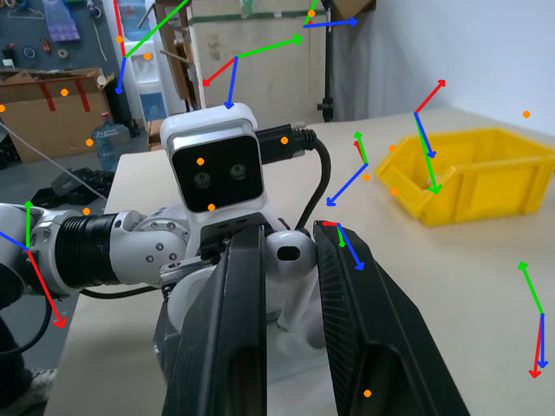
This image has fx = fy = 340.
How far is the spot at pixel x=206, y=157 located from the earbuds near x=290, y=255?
6.5 cm.
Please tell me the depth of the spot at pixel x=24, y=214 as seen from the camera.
24.8 cm.
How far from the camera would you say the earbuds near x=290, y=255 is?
10.1 cm.
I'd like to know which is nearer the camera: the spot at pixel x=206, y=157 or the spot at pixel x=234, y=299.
The spot at pixel x=234, y=299.
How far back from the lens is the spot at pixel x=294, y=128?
16.7 cm.
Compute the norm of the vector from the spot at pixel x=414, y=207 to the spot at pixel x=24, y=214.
38.1 cm.
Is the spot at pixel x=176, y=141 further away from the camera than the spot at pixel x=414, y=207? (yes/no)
No.
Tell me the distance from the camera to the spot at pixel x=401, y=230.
42.6 cm.
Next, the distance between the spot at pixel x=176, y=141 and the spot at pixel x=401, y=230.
35.0 cm.
